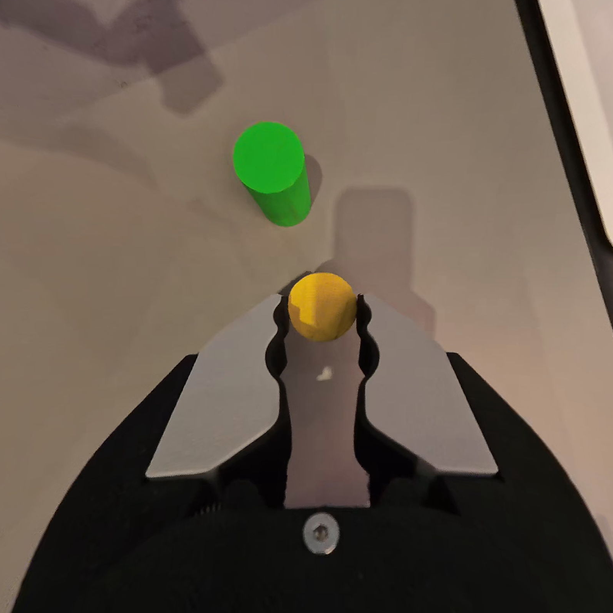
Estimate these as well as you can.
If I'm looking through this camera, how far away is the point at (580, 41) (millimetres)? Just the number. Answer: 181
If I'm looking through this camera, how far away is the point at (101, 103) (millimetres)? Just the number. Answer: 206
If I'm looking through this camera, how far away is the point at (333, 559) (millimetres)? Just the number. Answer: 46
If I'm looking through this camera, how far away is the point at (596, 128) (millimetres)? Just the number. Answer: 181
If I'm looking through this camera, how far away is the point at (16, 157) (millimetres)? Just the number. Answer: 209
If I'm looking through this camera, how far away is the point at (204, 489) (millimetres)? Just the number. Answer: 62
